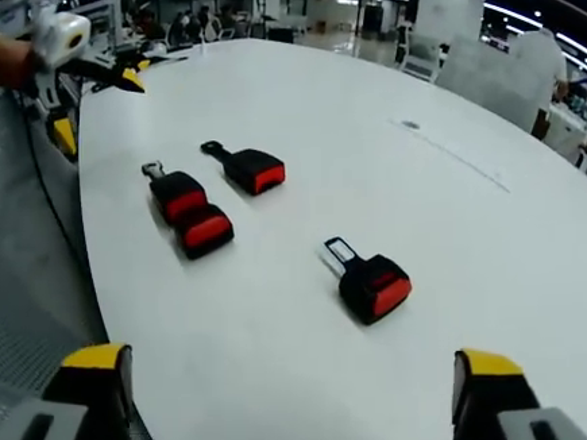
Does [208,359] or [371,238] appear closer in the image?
[208,359]

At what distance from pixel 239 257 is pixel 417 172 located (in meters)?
0.300

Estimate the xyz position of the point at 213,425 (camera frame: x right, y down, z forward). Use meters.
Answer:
(-0.051, 0.137, 0.149)

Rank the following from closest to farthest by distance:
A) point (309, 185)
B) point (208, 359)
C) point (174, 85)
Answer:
point (208, 359), point (309, 185), point (174, 85)

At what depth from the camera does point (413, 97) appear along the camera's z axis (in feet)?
2.447

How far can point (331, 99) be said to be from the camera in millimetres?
634

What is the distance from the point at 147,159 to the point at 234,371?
0.341m

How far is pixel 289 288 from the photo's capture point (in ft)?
0.790

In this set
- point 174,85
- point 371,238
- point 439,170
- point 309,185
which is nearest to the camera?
point 371,238

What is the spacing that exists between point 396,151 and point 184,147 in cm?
34.6

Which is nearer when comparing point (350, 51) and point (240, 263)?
point (240, 263)

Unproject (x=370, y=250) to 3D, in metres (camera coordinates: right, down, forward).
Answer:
(0.078, 0.030, 0.279)

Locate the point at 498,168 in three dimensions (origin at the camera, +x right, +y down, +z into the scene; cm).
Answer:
(42.0, -10.8, 46.7)

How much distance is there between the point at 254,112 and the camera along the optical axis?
0.536 m

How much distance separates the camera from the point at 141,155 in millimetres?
400

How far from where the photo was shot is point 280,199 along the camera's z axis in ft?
1.086

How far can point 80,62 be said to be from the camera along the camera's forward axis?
0.865 ft

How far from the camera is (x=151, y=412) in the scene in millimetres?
148

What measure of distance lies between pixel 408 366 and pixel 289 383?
0.093m

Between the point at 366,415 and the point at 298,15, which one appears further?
the point at 298,15

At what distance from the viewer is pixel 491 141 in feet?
1.893

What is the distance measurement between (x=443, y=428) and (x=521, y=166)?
0.611 metres

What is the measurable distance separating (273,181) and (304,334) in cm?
19.2
